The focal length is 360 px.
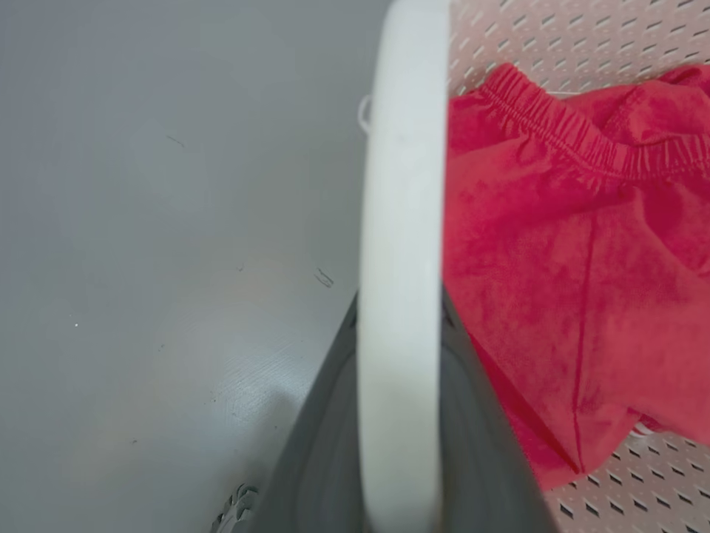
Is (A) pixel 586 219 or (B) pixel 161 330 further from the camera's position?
(B) pixel 161 330

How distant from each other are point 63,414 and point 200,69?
36.1 centimetres

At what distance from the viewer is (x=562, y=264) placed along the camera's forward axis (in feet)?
0.440

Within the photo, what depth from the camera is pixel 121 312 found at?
38.3 centimetres

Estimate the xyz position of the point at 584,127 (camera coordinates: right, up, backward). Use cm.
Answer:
(9.5, 5.8, -13.9)

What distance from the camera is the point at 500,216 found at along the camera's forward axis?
0.144 metres

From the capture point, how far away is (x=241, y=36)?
0.362 metres

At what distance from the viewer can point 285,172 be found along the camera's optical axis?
1.253 feet

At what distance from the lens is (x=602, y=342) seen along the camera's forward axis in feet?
0.397

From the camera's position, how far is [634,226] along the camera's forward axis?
0.427 feet

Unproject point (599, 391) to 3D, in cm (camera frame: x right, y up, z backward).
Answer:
(8.6, -4.4, -12.1)

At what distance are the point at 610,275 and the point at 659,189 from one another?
48mm

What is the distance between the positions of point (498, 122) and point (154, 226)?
0.349 m

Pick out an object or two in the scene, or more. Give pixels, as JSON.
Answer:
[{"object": "smooth white loop handle", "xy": [400, 148]}]

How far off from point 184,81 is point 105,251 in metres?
0.186

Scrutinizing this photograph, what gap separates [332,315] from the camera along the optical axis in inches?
15.91

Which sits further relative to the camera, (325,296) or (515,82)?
(325,296)
